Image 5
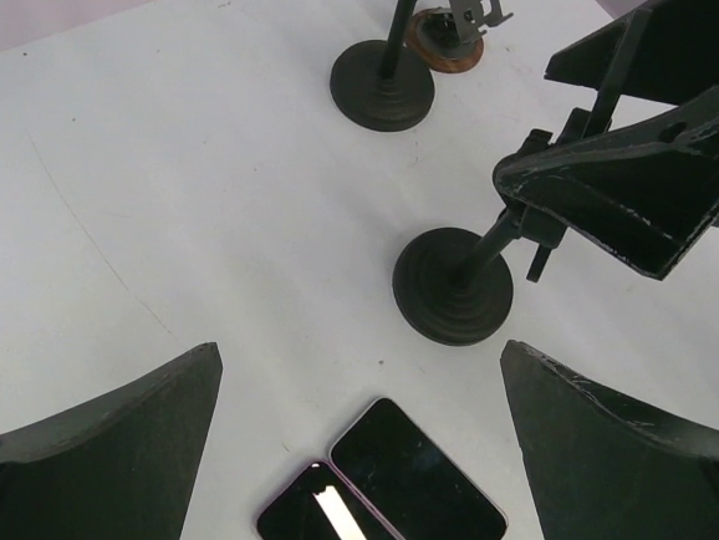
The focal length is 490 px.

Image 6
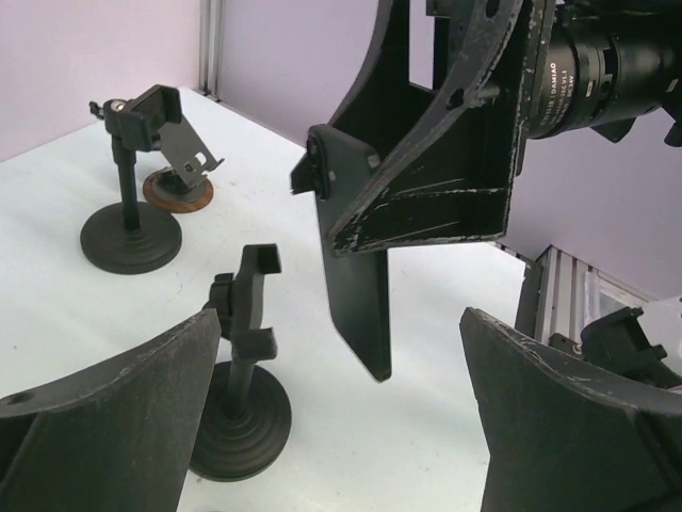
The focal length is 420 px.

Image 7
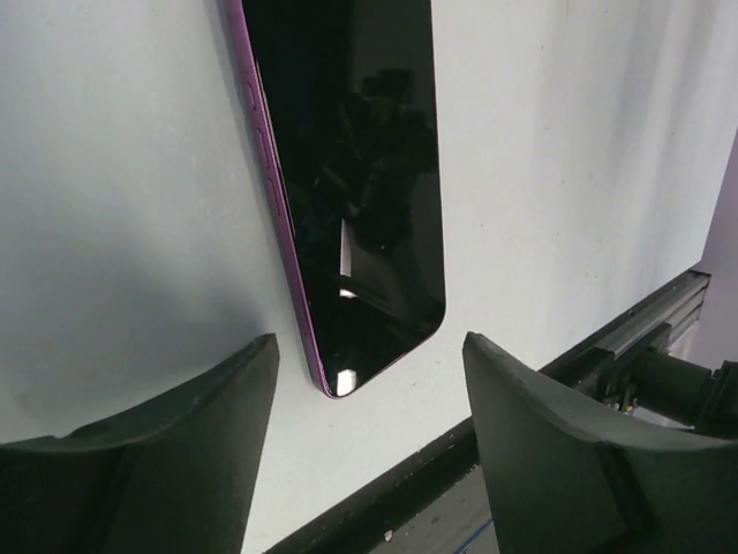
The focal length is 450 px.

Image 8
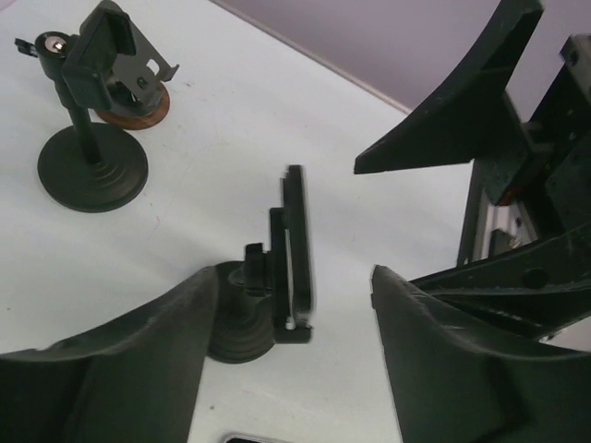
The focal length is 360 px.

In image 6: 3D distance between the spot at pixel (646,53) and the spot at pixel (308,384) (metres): 0.386
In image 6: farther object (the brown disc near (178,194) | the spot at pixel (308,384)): brown disc near (178,194)
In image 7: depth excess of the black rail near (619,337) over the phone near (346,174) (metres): 0.304
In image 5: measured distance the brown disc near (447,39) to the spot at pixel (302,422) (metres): 0.444
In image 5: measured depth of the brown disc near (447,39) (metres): 0.555
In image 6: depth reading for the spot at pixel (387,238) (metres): 0.188
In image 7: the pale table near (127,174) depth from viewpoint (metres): 0.109
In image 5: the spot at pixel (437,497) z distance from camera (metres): 0.377
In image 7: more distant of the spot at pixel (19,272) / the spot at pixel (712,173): spot at pixel (712,173)
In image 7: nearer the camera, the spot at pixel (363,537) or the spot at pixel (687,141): spot at pixel (363,537)
